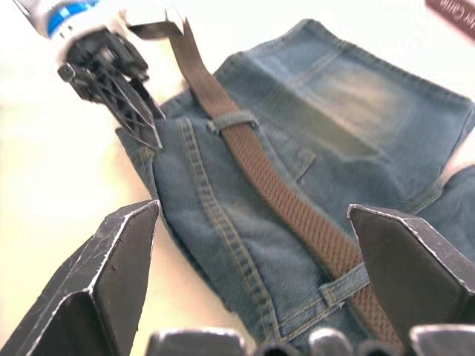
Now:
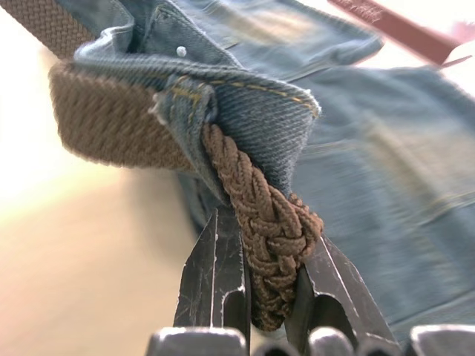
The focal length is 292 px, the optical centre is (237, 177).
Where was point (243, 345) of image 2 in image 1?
on the gripper
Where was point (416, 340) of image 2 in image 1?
on the gripper
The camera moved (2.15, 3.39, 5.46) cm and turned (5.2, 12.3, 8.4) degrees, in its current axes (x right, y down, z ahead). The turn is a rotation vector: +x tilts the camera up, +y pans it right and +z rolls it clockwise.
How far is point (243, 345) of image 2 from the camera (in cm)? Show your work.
Match in image 1: it moves with the camera, so can't triangulate
Depth by eye ≈ 4.9 cm
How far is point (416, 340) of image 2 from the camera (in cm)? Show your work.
Match in image 1: it moves with the camera, so can't triangulate
Depth by eye ≈ 4.9 cm
